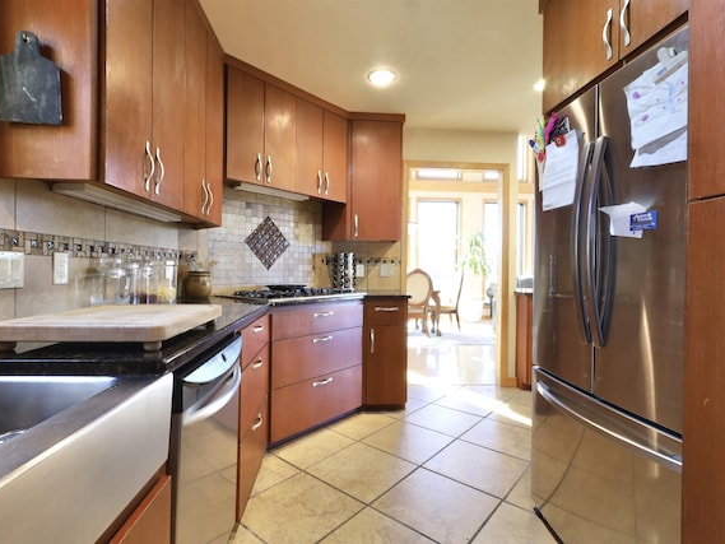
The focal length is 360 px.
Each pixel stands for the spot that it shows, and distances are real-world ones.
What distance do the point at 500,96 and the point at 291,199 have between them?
5.66 feet

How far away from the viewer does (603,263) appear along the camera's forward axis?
1.20 metres

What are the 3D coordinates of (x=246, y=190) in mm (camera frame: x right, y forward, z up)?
(-836, 2594, 586)

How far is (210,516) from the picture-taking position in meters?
1.03

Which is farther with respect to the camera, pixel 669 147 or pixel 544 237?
pixel 544 237

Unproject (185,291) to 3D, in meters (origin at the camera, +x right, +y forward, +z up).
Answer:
(-1.04, 2.11, -0.11)

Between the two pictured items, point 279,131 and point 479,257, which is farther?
point 479,257

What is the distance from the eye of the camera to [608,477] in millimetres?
1180

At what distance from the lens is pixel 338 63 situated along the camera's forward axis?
2208 mm

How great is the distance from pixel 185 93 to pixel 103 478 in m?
1.62

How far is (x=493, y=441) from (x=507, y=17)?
2.33m

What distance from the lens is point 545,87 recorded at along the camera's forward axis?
1610 millimetres

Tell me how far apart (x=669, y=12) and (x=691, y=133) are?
421 millimetres

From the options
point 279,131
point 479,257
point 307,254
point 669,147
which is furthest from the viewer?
point 479,257

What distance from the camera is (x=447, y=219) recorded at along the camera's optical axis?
7.55m

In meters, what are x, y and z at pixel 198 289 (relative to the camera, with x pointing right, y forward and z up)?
(-0.94, 2.05, -0.10)

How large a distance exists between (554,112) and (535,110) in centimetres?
153

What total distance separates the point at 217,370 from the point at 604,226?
1299 millimetres

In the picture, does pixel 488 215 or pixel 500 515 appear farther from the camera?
pixel 488 215

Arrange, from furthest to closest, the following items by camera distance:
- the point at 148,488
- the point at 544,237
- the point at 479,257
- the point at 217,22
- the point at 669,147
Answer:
the point at 479,257 > the point at 217,22 > the point at 544,237 > the point at 669,147 > the point at 148,488

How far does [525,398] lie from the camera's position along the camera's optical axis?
298 centimetres

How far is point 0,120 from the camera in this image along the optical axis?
3.23 feet

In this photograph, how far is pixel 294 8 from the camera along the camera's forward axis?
1.75 m
